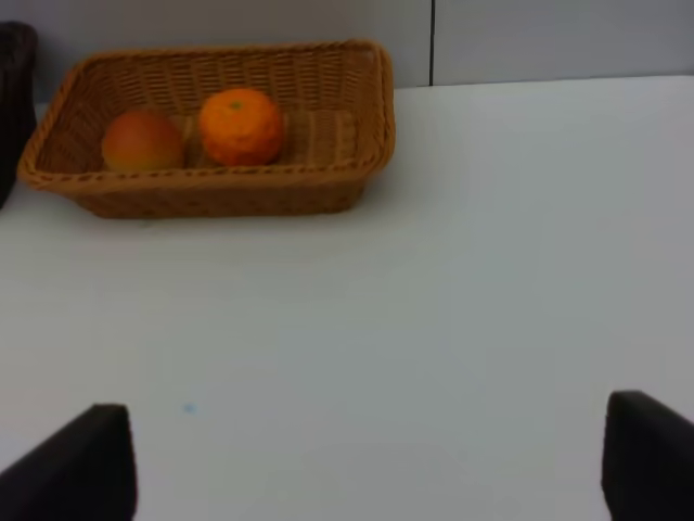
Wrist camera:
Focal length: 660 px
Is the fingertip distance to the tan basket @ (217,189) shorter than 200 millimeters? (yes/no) no
